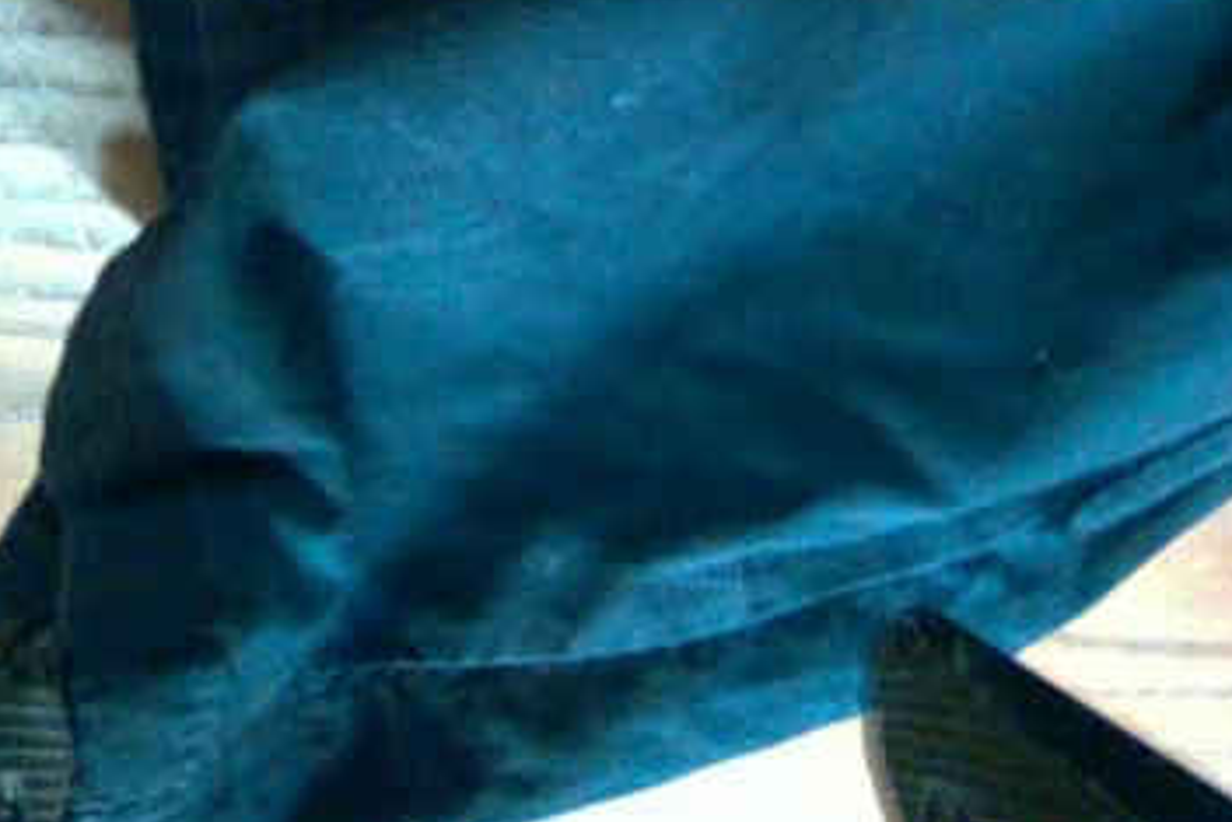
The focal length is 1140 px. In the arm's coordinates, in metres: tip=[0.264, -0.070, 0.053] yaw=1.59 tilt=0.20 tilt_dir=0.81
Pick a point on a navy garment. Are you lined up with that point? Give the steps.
Navy garment: at (866, 47)
Spot straight below the gripper: (424, 427)
Offset right in the picture ≈ 0.044 m
Offset up in the picture ≈ 0.038 m
Picture right, in the arm's axes = (cos(yaw), sin(yaw)) = (cos(1.59), sin(1.59)) = (-0.019, 1.000)
Picture up, in the arm's axes = (-sin(yaw), cos(yaw)) = (-1.000, -0.019)
Move = offset right * picture right + offset up * picture up = 0.044 * (-0.019, 1.000) + 0.038 * (-1.000, -0.019) = (-0.039, 0.043) m
New position = tip + move = (0.264, -0.070) + (-0.039, 0.043) = (0.225, -0.027) m
Distance to move = sqrt((-0.039)^2 + 0.043^2) = 0.058 m
Lined up (within 0.02 m)? 0.058 >= 0.02, so no
